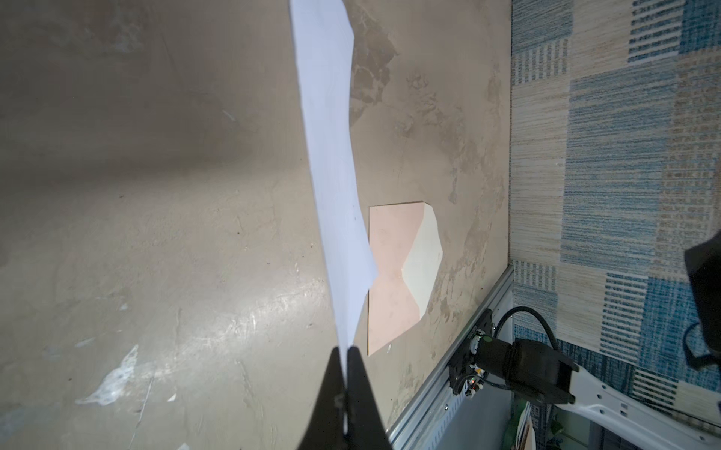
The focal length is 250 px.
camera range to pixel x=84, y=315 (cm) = 13
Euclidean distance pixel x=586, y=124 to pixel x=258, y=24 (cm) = 70
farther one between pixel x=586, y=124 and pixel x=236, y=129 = pixel x=586, y=124
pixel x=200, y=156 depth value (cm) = 16
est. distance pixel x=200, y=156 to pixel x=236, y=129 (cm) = 3
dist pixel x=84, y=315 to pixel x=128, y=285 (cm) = 2
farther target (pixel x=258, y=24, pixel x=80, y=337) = pixel x=258, y=24
